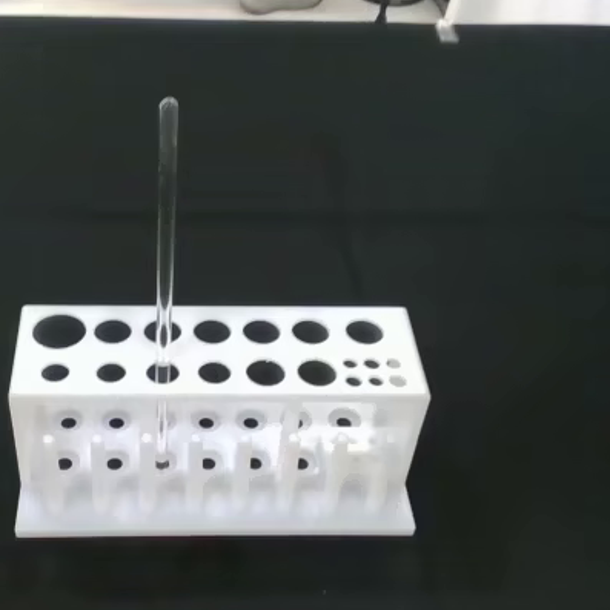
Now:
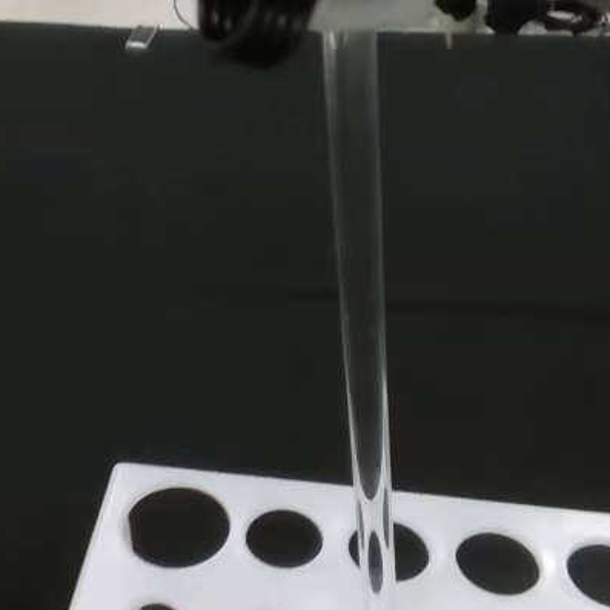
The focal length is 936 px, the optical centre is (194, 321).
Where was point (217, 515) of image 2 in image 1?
[79, 326]
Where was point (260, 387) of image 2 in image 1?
[90, 273]
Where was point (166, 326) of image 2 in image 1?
[25, 239]
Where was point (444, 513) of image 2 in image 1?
[188, 314]
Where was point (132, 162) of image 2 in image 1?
out of view
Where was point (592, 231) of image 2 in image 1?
[289, 163]
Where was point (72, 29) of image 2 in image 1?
out of view
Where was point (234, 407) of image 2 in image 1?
[75, 286]
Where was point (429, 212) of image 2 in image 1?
[189, 155]
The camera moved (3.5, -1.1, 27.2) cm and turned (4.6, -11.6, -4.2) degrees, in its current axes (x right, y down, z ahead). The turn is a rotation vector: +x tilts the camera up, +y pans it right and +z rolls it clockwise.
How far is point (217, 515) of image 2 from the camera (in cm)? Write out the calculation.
In image 1: (79, 326)
Lens distortion: small
Corrected for the turn = (79, 326) rotated by (-4.6, 11.6, 4.2) degrees = (266, 400)
Disparity in y = 400 − 515 = -115 px
Pixels from centre = 400 − 321 = 79 px
Depth = (focal length × move down − pixels from centre × move ahead) ÷ disparity = (936 × (-1.1) − 79 × 27.2) ÷ (-115) = (-1029.6 − 2148.8) ÷ (-115) = -3178.4 ÷ (-115) = 27.6 cm
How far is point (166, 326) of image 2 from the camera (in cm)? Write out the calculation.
In image 1: (25, 239)
Lens distortion: small
Corrected for the turn = (25, 239) rotated by (-4.6, 11.6, 4.2) degrees = (220, 310)
Disparity in x = 220 − 166 = 54 px
Pixels from centre = 220 − 194 = 26 px
Depth = (focal length × move right − pixels from centre × move ahead) ÷ disparity = (936 × 3.5 − 26 × 27.2) ÷ 54 = (3276 − 707.2) ÷ 54 = 2568.8 ÷ 54 = 47.6 cm
